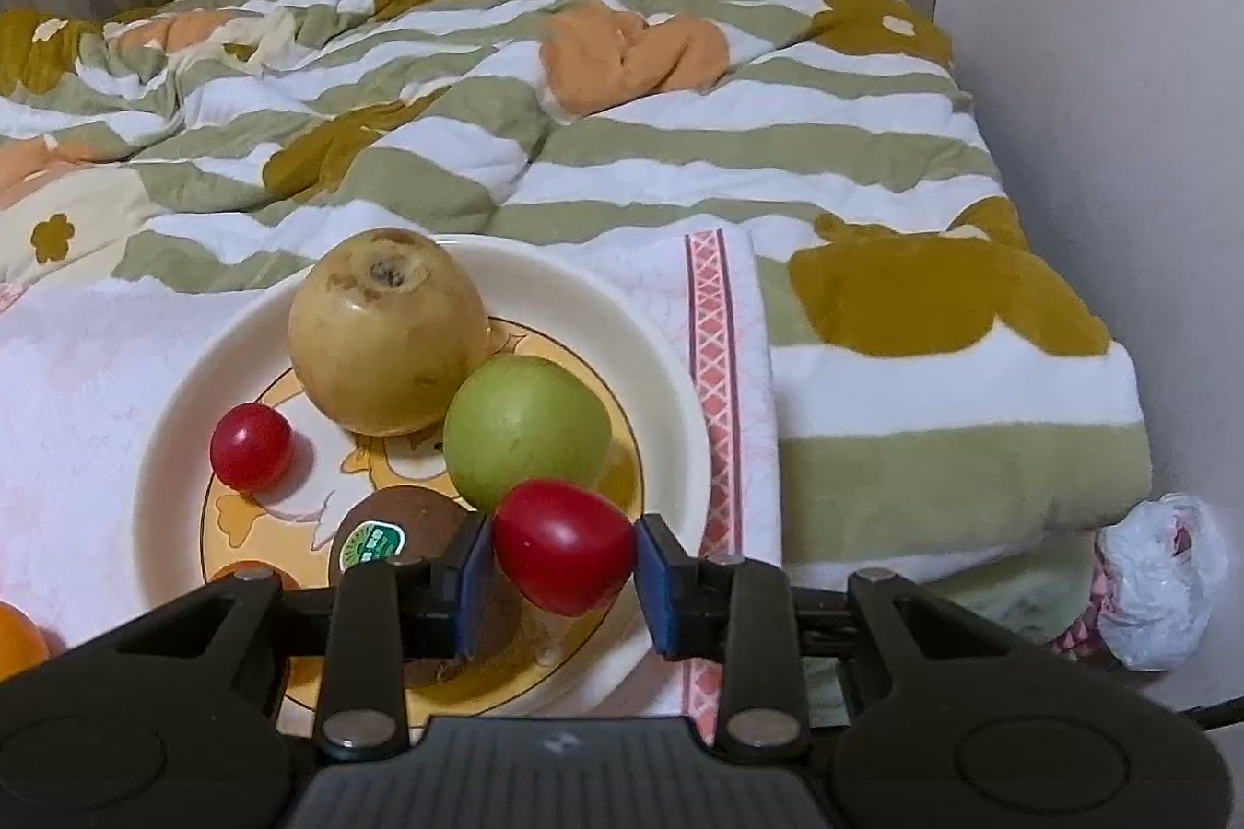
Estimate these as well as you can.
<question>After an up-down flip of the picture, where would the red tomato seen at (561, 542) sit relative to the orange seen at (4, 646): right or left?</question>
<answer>right</answer>
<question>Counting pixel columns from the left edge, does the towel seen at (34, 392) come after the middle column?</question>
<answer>no</answer>
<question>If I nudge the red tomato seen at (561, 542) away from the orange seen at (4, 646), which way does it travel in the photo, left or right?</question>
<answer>right</answer>
